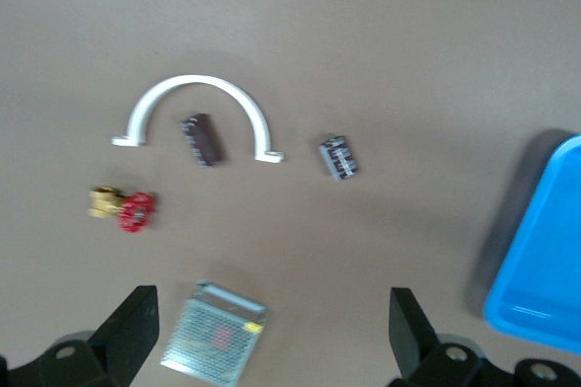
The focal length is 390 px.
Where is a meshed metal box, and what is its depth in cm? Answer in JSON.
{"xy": [215, 334], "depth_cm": 50.9}
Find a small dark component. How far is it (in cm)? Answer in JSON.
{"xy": [202, 139], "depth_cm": 46.0}
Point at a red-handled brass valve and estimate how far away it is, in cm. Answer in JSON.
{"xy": [124, 207], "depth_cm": 46.4}
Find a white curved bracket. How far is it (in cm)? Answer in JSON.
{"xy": [196, 80], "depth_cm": 44.9}
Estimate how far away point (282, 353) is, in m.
0.548
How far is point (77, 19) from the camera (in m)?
0.455
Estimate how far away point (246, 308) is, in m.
0.516
